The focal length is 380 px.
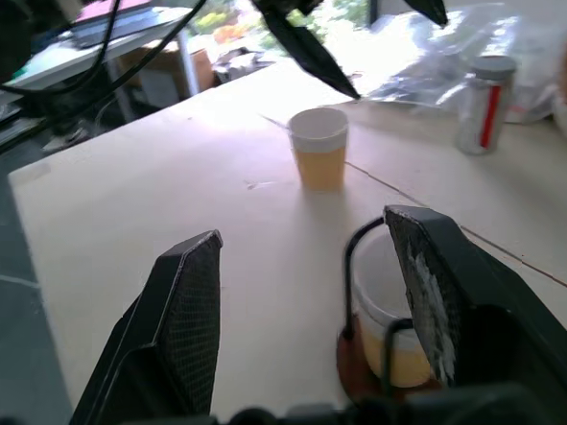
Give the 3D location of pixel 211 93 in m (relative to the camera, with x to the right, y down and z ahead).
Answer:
(-0.140, -0.232, 0.730)

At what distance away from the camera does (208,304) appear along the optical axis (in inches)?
3.46

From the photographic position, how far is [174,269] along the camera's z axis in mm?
76

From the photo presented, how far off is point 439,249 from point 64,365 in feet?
1.151

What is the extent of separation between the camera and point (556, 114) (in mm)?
479

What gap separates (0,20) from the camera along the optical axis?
0.230m

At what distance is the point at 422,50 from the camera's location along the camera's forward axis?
584mm

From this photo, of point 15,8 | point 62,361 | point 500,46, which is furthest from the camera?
point 500,46

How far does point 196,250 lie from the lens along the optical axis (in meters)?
0.086

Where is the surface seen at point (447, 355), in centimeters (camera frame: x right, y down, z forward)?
(3.0, 2.6, 7.0)

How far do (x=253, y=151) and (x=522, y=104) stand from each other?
38.4 cm

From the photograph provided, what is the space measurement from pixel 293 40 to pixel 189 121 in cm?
46.3

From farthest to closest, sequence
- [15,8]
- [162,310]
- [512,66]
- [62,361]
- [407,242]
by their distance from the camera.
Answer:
[512,66] → [62,361] → [15,8] → [407,242] → [162,310]

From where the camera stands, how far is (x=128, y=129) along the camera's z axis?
2.085 feet

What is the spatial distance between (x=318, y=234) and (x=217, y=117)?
346mm

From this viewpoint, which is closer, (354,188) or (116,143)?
(354,188)

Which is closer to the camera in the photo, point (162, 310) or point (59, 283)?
point (162, 310)

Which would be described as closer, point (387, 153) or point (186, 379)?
point (186, 379)

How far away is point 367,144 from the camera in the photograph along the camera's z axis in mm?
543

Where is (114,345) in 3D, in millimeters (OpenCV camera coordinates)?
(-28, 23, 63)

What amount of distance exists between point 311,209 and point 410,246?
0.363m

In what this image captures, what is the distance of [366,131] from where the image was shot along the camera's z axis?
0.568 m
